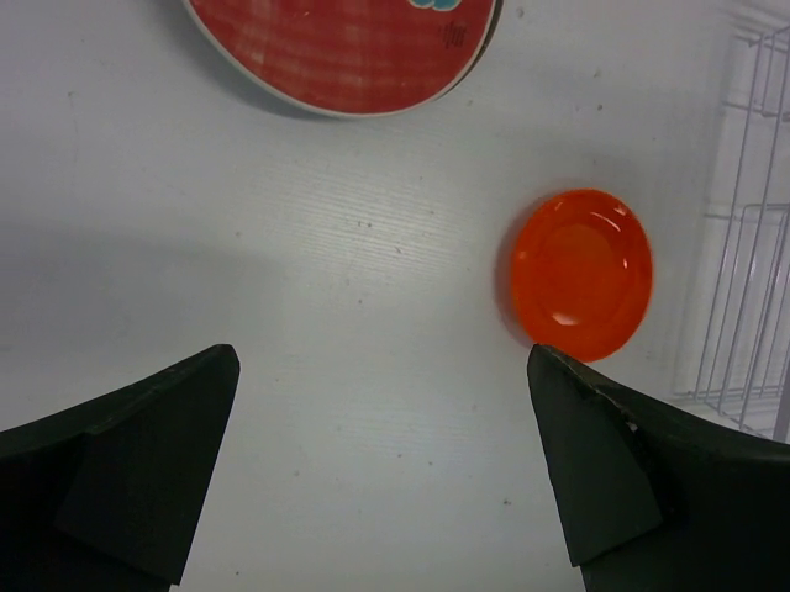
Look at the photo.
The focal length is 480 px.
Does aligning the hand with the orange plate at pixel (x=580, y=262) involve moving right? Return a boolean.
True
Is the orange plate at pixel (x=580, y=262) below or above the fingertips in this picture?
Above
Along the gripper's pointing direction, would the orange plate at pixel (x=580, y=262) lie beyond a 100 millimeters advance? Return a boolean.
True
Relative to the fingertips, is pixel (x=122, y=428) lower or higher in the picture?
Lower
